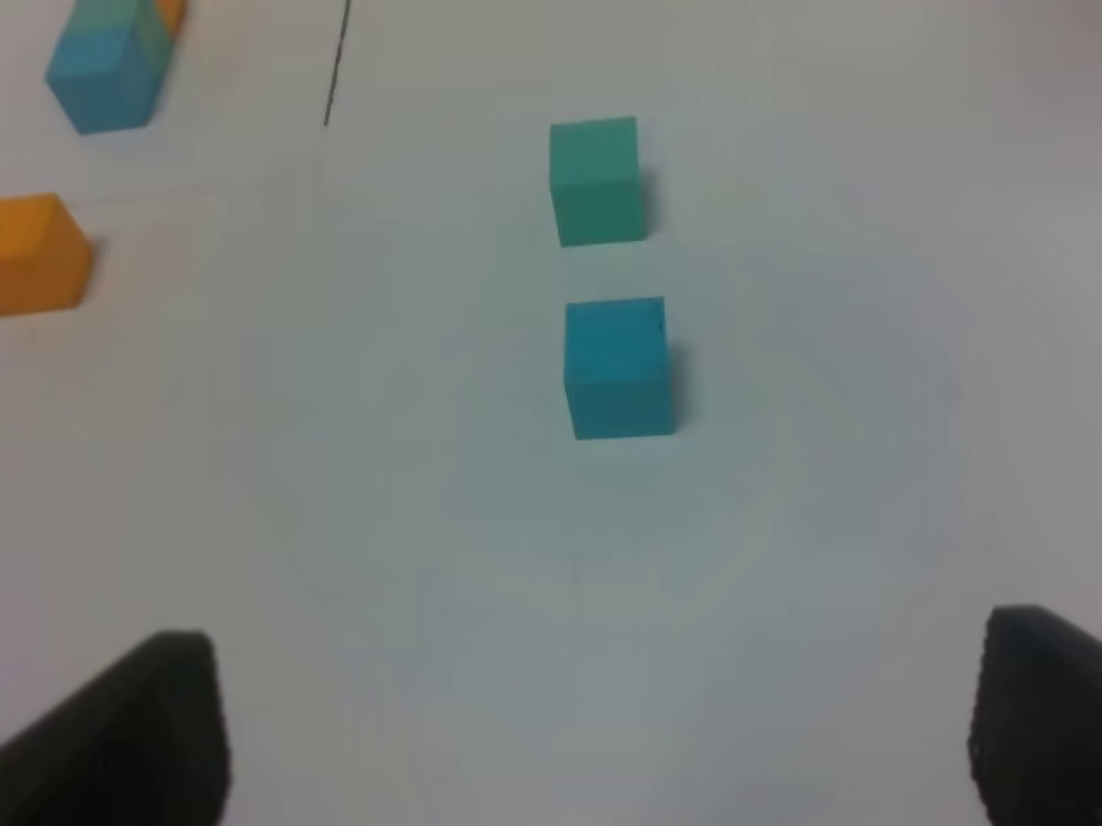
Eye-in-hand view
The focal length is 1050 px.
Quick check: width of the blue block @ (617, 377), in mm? 38 mm.
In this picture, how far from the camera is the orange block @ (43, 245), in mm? 442 mm.
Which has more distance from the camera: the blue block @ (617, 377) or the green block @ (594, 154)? The green block.
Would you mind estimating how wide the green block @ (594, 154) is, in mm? 37 mm.
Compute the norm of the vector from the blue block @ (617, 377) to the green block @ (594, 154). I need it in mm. 121 mm.
